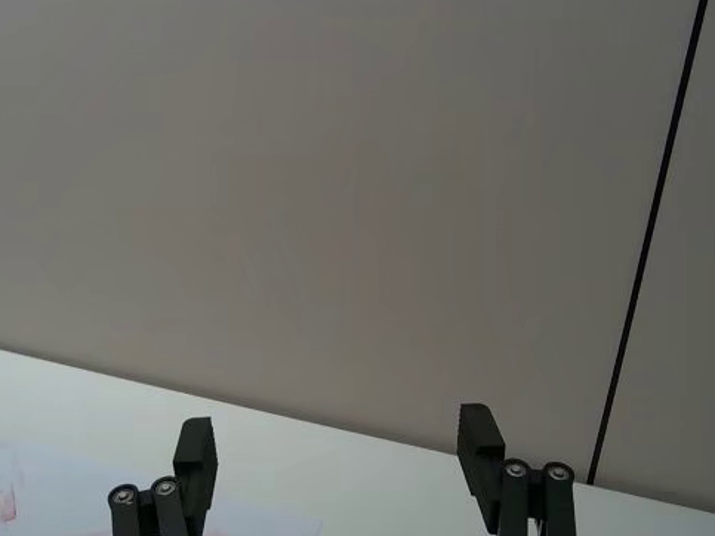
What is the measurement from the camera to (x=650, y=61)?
342 mm

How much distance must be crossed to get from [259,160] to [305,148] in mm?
37

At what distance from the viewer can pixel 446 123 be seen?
1.282 ft

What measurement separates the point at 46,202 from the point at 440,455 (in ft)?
1.274

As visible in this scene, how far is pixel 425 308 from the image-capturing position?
434 millimetres

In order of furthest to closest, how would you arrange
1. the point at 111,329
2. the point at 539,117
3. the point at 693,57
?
1. the point at 111,329
2. the point at 539,117
3. the point at 693,57

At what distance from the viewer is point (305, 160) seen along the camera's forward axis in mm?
422

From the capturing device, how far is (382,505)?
1.296 ft

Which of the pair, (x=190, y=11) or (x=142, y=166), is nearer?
(x=190, y=11)

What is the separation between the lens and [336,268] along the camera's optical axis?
440mm

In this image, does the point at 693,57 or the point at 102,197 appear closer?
the point at 693,57

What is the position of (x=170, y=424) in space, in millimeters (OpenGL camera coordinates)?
(-151, -126, -460)

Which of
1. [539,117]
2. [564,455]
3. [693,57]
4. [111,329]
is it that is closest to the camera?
[693,57]

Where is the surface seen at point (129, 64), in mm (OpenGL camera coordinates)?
(-172, 154, -430)

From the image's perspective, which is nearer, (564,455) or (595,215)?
(595,215)

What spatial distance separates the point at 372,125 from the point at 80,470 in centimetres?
32.2

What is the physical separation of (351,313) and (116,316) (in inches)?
8.50

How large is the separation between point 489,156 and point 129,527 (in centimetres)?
32.8

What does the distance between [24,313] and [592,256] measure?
493 millimetres

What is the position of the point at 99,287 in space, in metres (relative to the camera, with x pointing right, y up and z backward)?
(-0.226, -0.017, -0.498)

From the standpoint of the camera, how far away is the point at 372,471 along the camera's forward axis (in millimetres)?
424

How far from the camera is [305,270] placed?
17.56 inches

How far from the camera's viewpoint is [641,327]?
15.99 inches
